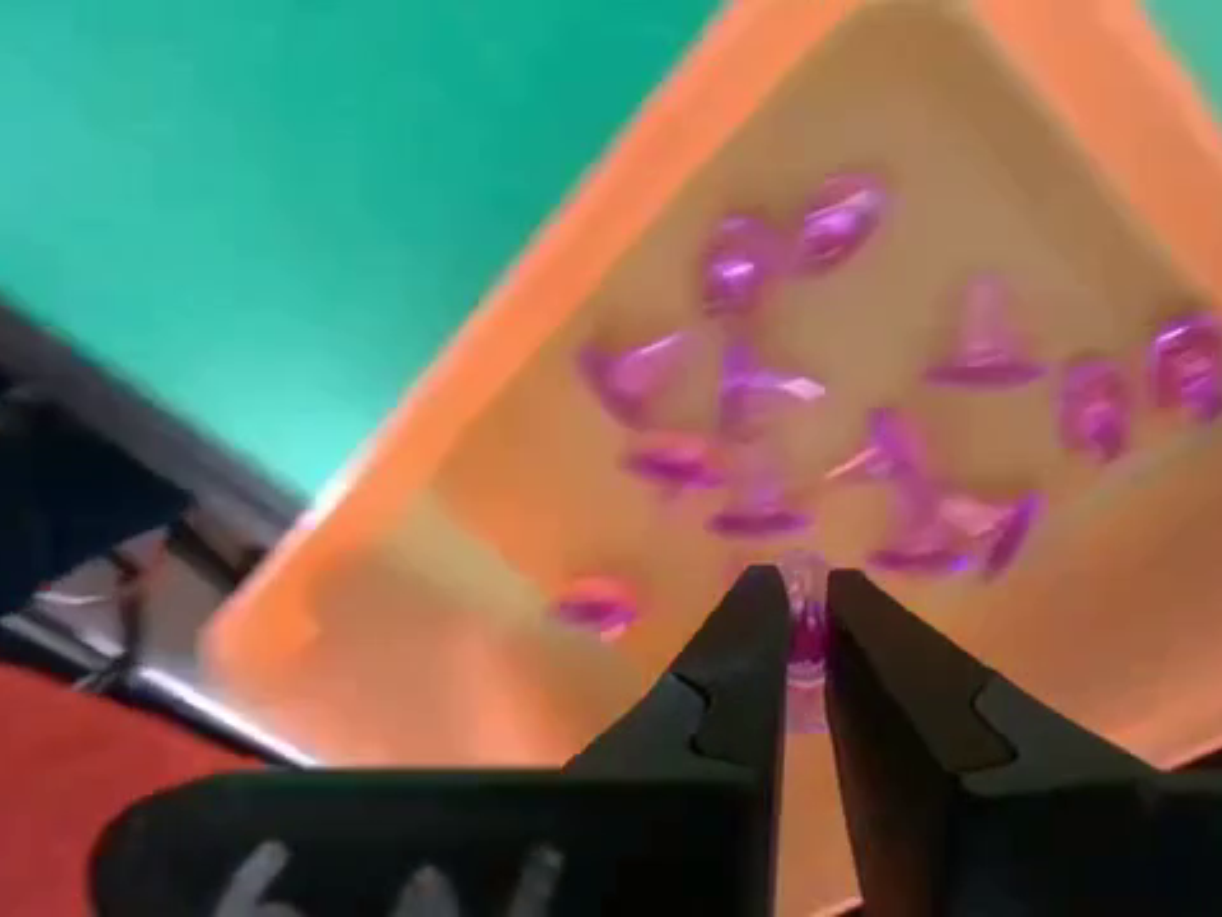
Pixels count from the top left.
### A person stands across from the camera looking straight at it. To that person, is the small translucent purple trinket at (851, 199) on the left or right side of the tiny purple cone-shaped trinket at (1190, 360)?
Right.

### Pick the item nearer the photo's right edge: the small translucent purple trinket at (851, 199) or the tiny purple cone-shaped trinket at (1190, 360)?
The tiny purple cone-shaped trinket.

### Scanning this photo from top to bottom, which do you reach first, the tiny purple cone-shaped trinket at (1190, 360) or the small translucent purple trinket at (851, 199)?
The small translucent purple trinket.

